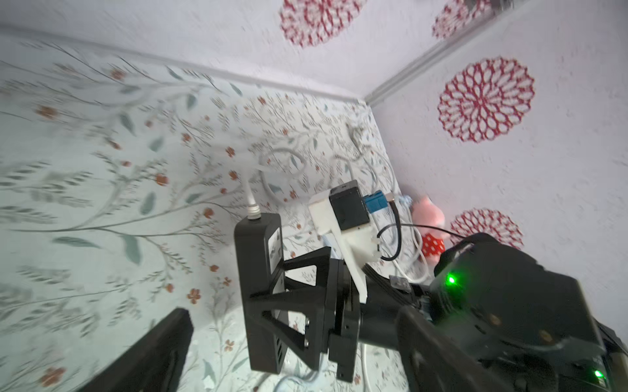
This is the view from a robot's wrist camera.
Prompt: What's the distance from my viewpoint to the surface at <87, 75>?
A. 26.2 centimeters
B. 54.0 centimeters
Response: A

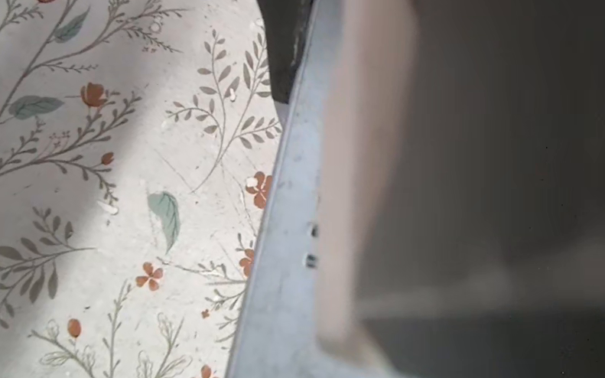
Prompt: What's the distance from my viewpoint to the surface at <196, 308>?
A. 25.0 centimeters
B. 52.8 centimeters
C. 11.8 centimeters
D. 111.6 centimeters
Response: A

